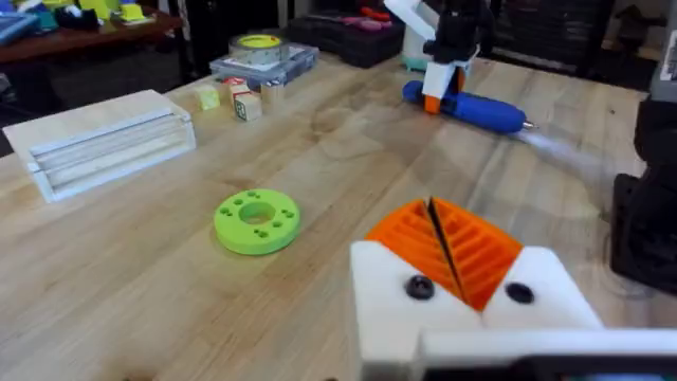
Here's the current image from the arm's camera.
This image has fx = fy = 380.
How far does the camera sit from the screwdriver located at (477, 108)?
609 mm

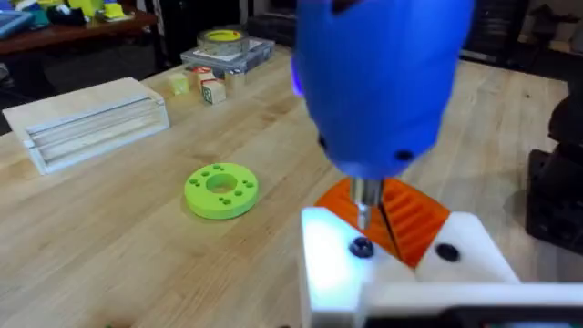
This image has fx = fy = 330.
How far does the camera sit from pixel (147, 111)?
518 mm

